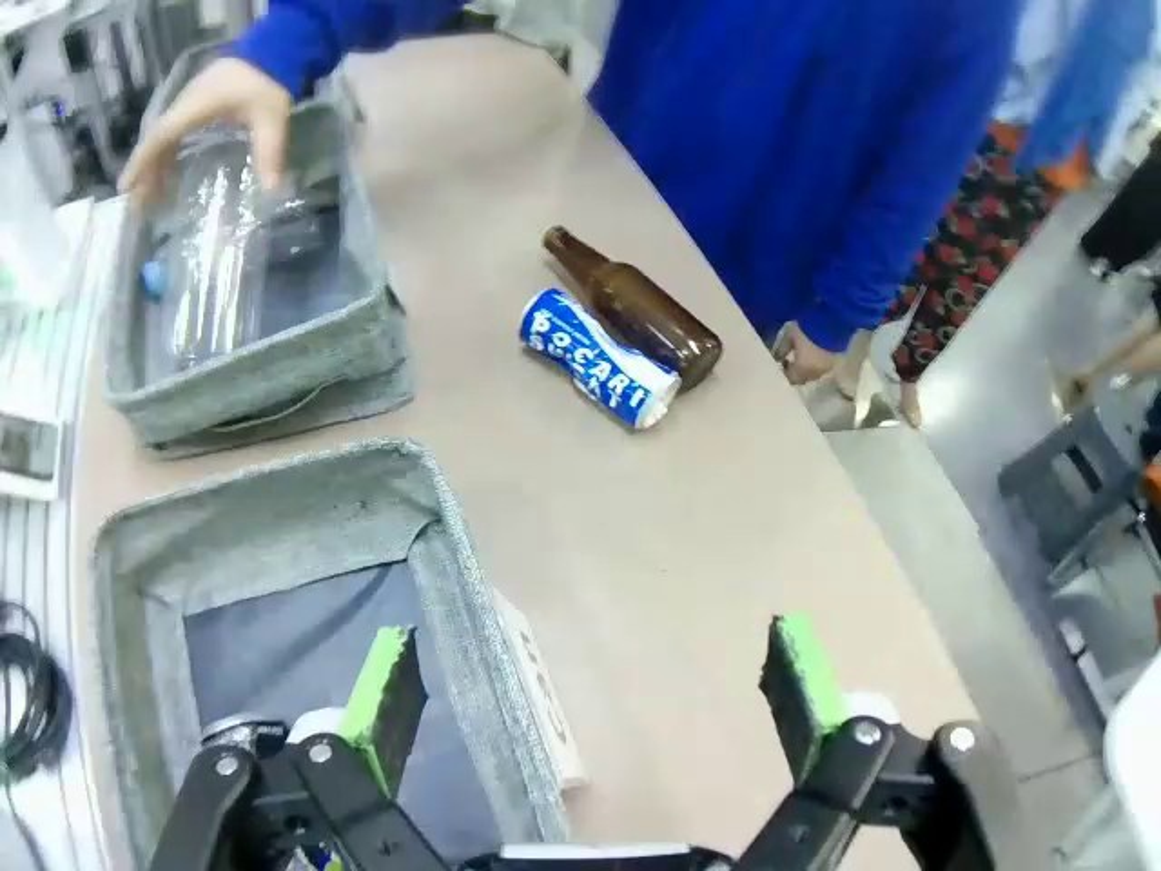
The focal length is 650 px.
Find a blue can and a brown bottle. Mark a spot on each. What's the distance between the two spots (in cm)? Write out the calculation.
Blue can: pixel (614, 372), depth ~ 47.3 cm
Brown bottle: pixel (630, 307), depth ~ 51.0 cm
Difference in the image plane ~ 5.9 cm
Depth difference = 51.0 - 47.3 = 3.7 cm
Distance = sqrt(difference in the image plane**2 + depth difference**2) = sqrt(5.9**2 + 3.7**2) = 7.0 cm
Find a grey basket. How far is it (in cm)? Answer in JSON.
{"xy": [276, 527], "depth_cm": 38.8}
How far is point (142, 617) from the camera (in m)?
0.34
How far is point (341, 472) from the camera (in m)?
0.37
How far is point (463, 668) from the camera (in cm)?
37.1
